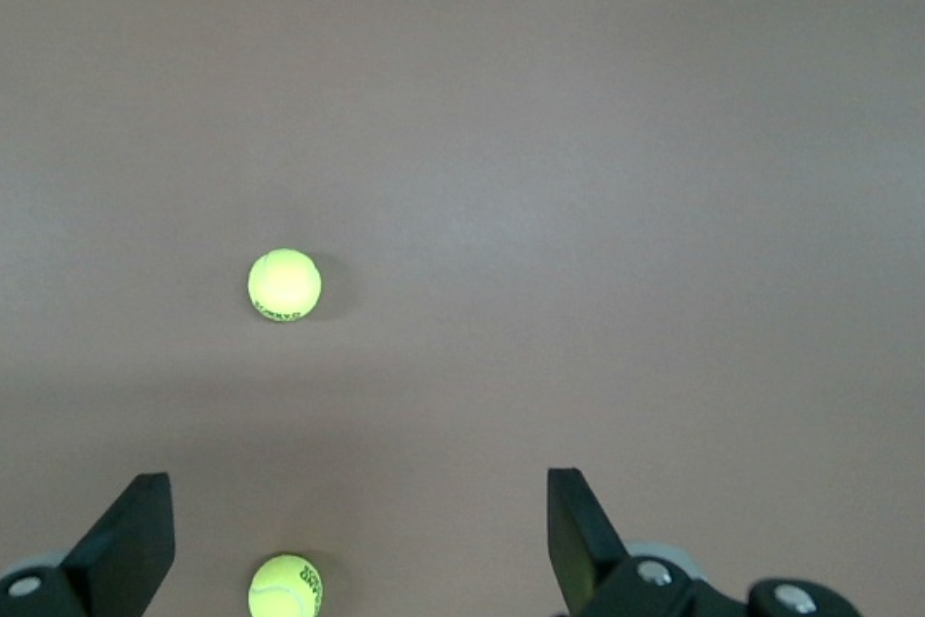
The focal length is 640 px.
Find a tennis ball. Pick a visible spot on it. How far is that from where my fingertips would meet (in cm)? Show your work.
Where the fingertips would meet: at (360, 481), depth ≈ 16.4 cm
Tennis ball: at (287, 584), depth ≈ 56.5 cm
Ahead = object depth - fingertip depth = 56.5 - 16.4 = 40.1 cm
Right of the fingertips ≈ -9.2 cm
Down from the fingertips ≈ 24.0 cm
Distance = sqrt(ahead^2 + right^2 + down^2) = sqrt(40.1^2 + (-9.2)^2 + 24.0^2) = 47.6 cm
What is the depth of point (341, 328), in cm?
63.3
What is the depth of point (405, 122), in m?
0.64
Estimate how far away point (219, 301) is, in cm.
63.2
